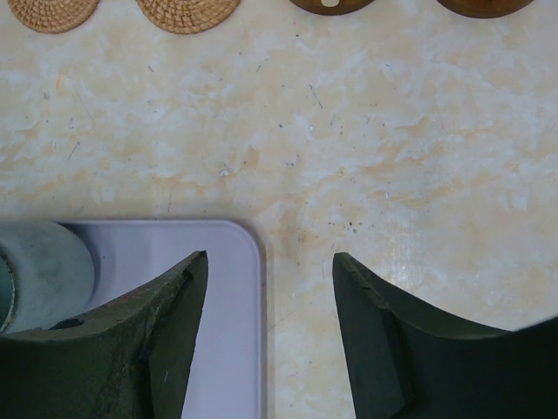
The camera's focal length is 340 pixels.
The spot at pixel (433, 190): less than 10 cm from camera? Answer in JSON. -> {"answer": false}
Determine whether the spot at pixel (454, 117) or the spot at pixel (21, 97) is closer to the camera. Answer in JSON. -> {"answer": "spot at pixel (454, 117)"}
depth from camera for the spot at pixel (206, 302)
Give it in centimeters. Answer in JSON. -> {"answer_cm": 29.0}
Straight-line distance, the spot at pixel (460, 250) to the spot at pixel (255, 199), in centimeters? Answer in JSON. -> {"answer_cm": 17.3}
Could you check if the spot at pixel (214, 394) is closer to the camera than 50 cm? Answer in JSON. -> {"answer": true}
